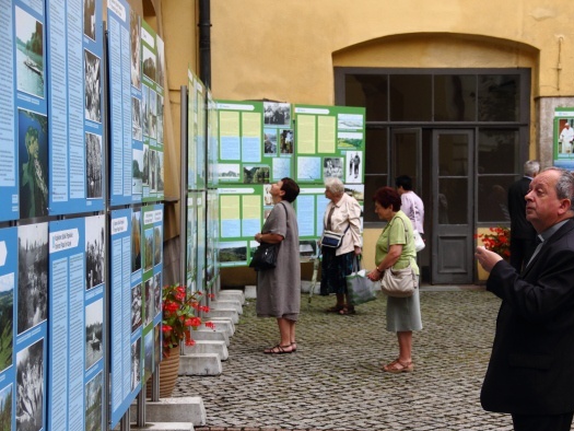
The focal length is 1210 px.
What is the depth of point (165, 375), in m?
8.21
